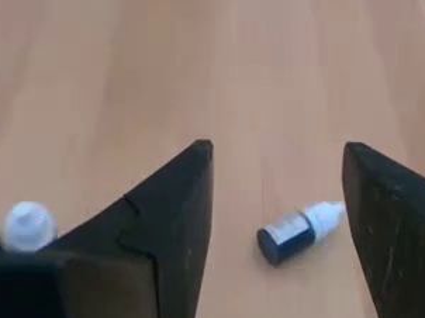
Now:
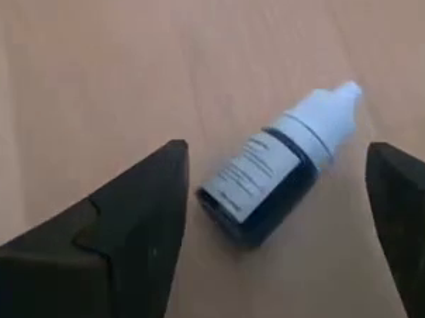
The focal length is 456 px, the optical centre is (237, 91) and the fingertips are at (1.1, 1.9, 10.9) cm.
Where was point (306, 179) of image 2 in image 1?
[310, 238]
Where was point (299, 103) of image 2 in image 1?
[315, 205]
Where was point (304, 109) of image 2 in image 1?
[316, 205]
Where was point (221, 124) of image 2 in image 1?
[274, 205]
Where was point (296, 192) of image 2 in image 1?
[305, 243]
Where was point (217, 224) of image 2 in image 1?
[261, 249]
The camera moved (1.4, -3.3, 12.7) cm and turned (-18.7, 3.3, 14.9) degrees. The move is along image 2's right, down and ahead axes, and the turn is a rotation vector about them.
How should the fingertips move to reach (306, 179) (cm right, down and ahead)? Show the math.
Match in image 1: (310, 238)
Lens distortion: small
Corrected for the turn = (310, 238) rotated by (18.7, -3.3, -14.9) degrees = (296, 66)
Parallax in y = 66 - 179 = -113 px
Pixels from centre = 66 - 91 = -25 px
Depth = (focal length × move down - pixels from centre × move ahead) / parallax = (456 × (-3.3) - (-25) × 12.7) / (-113) = (-1504.8 - (-317.5)) / (-113) = -1187.3 / (-113) = 10.5 cm
Right of the camera = (x - centre x) × depth / focal length = (306 - 237) × 10.5 / 456 = 1.6 cm
Down from the camera = (y - centre y) × depth / focal length = (179 - 91) × 10.5 / 456 = 2.0 cm
Offset = (right, down, depth) - fingertips = (1.6, 2.0, 10.5) - (1.1, 1.9, 10.9) = (0.5, 0.1, -0.4) cm
Between the fingers? yes
